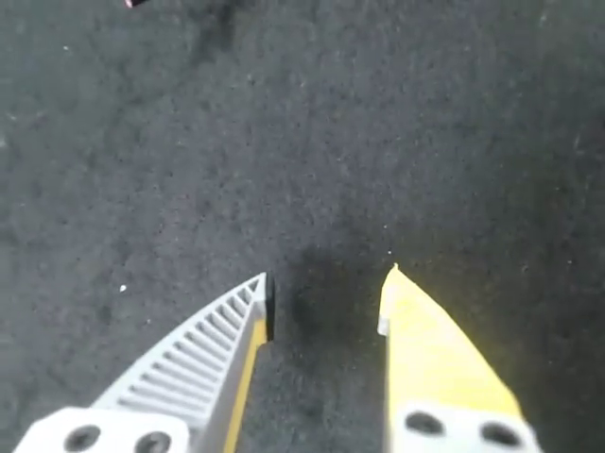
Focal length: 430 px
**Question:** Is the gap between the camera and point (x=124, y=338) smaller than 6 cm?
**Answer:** no

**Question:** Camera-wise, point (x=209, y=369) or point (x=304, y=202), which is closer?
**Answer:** point (x=209, y=369)

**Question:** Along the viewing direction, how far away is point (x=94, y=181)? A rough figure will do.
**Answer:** 14 cm

